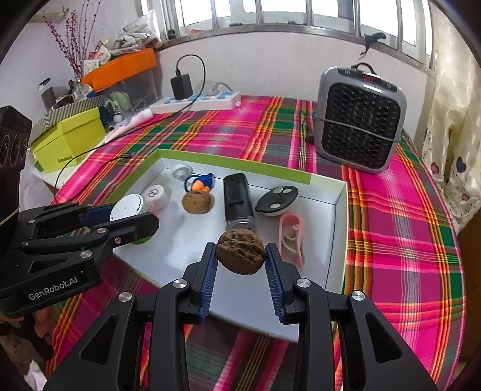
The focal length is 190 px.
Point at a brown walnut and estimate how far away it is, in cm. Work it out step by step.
Position in the image: (241, 251)
Endpoints: (219, 238), (263, 263)
Apparent size = sqrt((263 - 219)^2 + (263 - 238)^2) = 51 px
Real size ≈ 2.9 cm
Distance = focal length * real size / apparent size = 190 * 2.9 / 51 = 10.8 cm
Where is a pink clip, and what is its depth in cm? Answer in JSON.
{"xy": [291, 224], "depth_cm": 16.0}
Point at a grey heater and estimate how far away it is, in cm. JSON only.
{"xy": [361, 110], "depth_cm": 16.0}
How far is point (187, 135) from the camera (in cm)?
32.0
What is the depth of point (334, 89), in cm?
16.3
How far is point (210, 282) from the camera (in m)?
0.09
